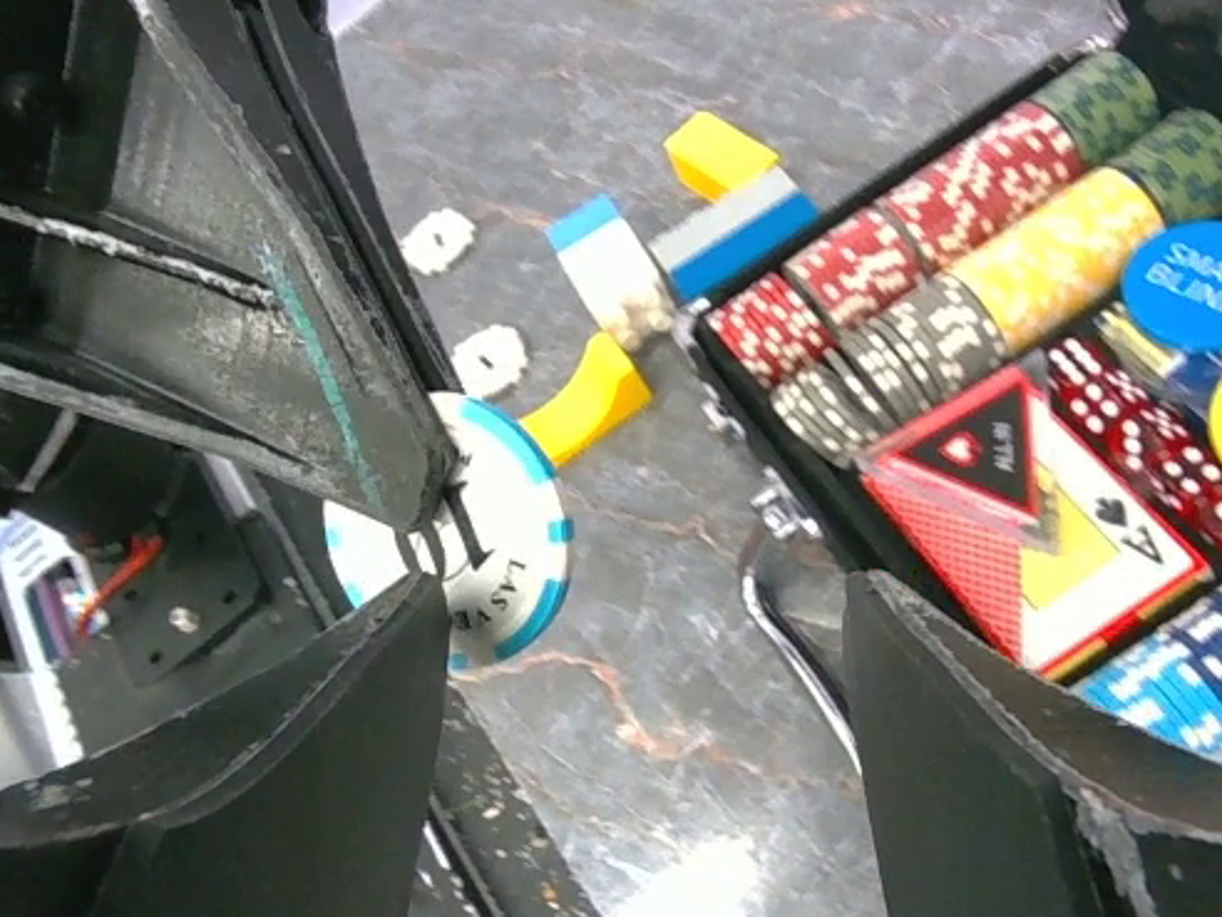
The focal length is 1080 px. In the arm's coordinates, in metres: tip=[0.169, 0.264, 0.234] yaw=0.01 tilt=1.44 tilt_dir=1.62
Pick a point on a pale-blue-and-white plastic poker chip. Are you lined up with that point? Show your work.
Pale-blue-and-white plastic poker chip: at (458, 575)
Going straight down, the gripper lands at: (882, 885)
Offset right in the image ≈ -0.024 m
Offset up in the image ≈ 0.002 m
Image right, in the arm's axes = (cos(yaw), sin(yaw)) = (cos(0.01), sin(0.01)) = (1.000, 0.010)
Image up, in the arm's axes = (-sin(yaw), cos(yaw)) = (-0.010, 1.000)
Move = offset right × image right + offset up × image up = -0.024 × (1.000, 0.010) + 0.002 × (-0.010, 1.000) = (-0.024, 0.002) m
New position = tip + move = (0.169, 0.264) + (-0.024, 0.002) = (0.145, 0.266) m
Length of the move = √((-0.024)² + 0.002²) = 0.024 m
Lined up (within 0.02 m)? 0.024 ≥ 0.02, so no
